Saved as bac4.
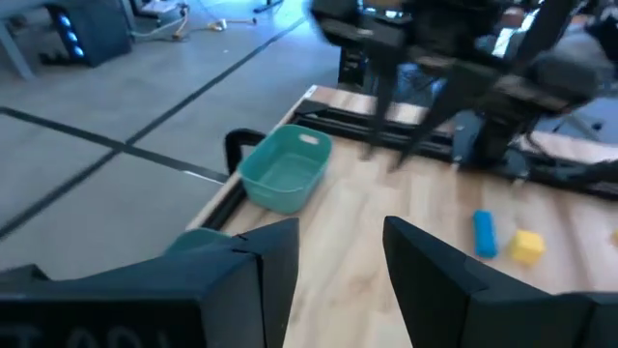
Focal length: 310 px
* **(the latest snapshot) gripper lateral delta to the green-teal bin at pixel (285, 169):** left 2.3 inches
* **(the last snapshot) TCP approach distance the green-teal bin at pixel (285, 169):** 16.3 inches
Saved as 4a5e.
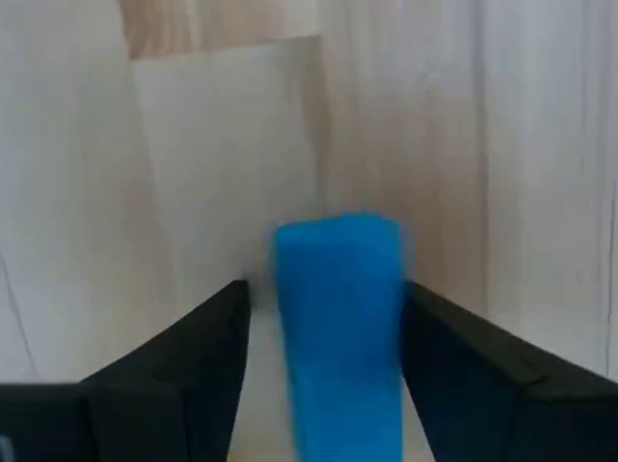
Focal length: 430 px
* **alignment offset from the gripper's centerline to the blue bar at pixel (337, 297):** right 0.0 inches, up 0.4 inches
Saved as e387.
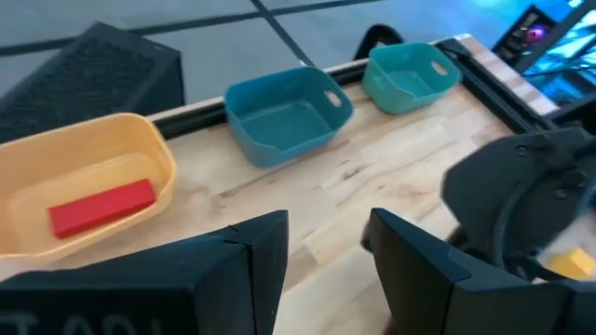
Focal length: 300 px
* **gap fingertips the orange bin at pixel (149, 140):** 11.0 inches
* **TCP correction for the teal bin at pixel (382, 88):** right 4.6 inches, up 0.6 inches
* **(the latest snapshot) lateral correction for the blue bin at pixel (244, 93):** left
